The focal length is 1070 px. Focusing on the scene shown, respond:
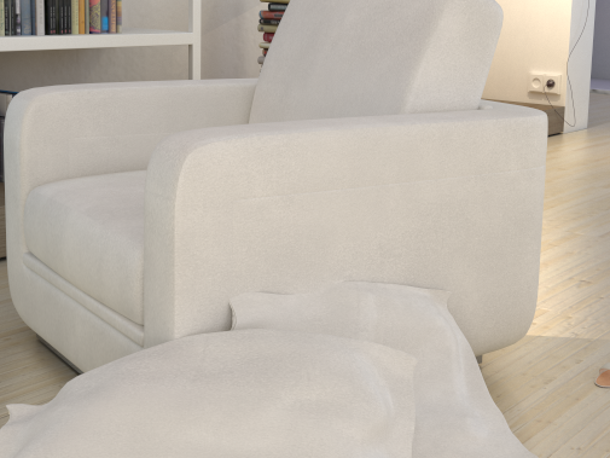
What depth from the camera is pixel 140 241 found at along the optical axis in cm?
196

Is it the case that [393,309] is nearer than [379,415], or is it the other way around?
[379,415]

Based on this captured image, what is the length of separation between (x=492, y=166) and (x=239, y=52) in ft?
9.68

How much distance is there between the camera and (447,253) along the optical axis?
2.11m

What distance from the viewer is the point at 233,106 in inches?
105

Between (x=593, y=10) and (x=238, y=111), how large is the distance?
13.8ft

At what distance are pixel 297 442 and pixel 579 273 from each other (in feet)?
5.64

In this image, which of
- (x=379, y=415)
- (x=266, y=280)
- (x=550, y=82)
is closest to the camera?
(x=379, y=415)

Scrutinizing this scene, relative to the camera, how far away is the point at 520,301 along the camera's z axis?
7.42ft

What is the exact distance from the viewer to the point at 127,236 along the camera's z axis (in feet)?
6.54

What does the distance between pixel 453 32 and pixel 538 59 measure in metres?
4.22

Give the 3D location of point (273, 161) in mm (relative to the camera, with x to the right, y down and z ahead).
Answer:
(-54, -117, 1854)

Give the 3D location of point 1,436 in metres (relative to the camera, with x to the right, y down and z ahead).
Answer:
(-0.49, 0.34, 1.80)

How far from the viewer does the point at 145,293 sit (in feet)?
6.25

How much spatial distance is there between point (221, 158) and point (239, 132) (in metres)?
0.07

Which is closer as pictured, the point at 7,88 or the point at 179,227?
the point at 179,227

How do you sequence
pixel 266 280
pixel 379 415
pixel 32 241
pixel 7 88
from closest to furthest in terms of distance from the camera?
pixel 379 415 → pixel 266 280 → pixel 32 241 → pixel 7 88

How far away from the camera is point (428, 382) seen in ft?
6.54

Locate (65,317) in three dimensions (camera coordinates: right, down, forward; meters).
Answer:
(-0.49, 0.18, 2.26)

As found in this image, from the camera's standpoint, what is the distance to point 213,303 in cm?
185

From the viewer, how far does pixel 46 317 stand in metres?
2.37

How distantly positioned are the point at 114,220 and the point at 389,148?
541 millimetres
